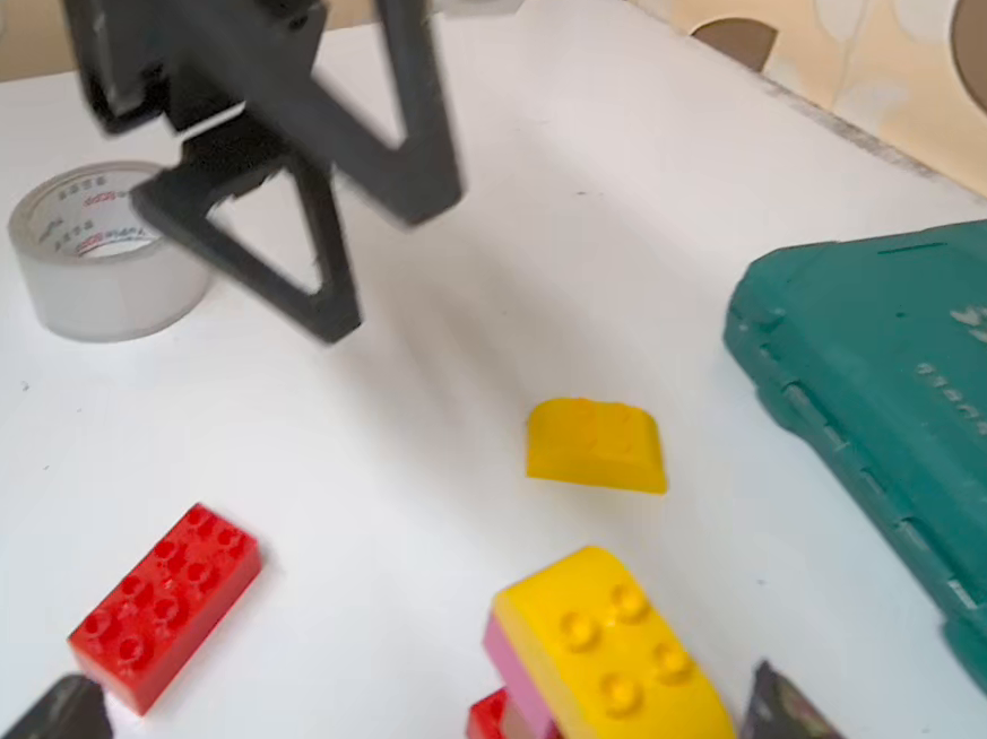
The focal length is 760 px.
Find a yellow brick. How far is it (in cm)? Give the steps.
Pixel: (629, 696)
Endpoints: (558, 728), (688, 654)
Apparent size = sqrt((688 - 558)**2 + (728 - 654)**2) = 150 px
Real size ~ 3.7 cm
Distance from the camera = focal length * real size / apparent size = 760 * 3.7 / 150 = 18.7 cm
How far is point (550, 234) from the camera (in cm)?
48.9
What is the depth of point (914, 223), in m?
0.53
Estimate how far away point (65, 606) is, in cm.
29.1
